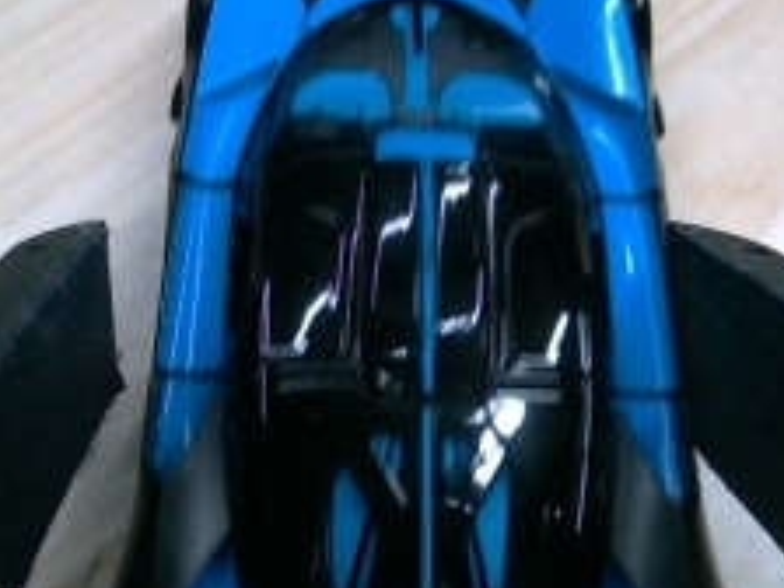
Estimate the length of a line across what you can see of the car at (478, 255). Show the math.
Actual size ≈ 5.3 cm
Edge pixels: (166, 255), (663, 255)
Size in the image = 663 − 166 = 497 px
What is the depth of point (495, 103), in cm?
8.3
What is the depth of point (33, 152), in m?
0.13
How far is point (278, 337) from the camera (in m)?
0.08
